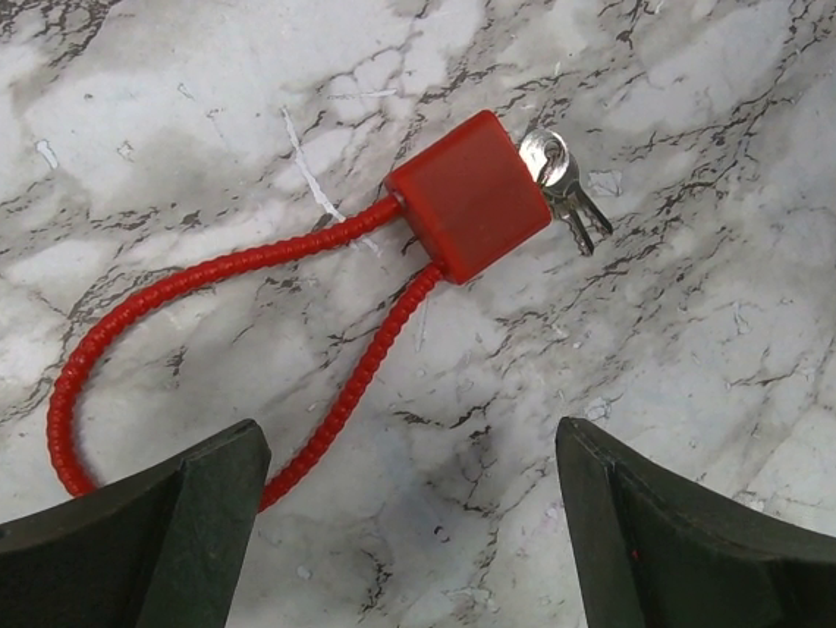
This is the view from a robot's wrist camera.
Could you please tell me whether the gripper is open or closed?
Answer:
The gripper is open.
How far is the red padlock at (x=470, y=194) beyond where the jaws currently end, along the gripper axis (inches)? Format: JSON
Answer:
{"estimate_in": 1.6}
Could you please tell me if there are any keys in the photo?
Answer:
Yes, there are small silver keys in the photo.
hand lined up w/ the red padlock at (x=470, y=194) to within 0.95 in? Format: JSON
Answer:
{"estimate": false}
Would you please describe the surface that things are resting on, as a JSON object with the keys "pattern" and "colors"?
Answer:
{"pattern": "marbled", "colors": ["white", "gray"]}
